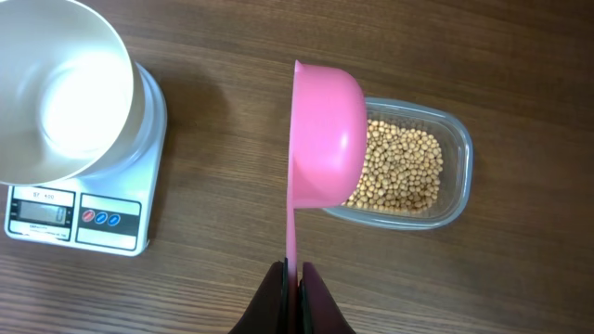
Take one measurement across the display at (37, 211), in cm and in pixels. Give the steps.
True size ≈ 4.9 cm
Endpoints: (20, 209), (65, 216)
Size in the image = √((65 − 20)² + (216 − 209)²) = 46 px
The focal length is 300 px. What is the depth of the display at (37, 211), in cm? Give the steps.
Distance = focal length × true size / size in the image = 300 × 4.9 / 46 = 32.0 cm
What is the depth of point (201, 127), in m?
0.356
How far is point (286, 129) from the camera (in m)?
0.359
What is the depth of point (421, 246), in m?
0.352
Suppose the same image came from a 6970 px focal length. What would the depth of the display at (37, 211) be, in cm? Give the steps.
Distance = focal length × true size / size in the image = 6970 × 4.9 / 46 = 742.5 cm
